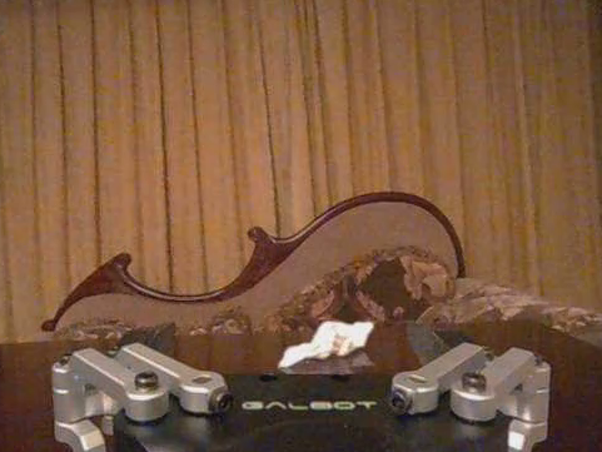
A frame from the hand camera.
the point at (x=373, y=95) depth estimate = 2.53 meters
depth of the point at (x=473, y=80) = 2.54 meters
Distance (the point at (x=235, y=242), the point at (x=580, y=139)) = 1.82 meters
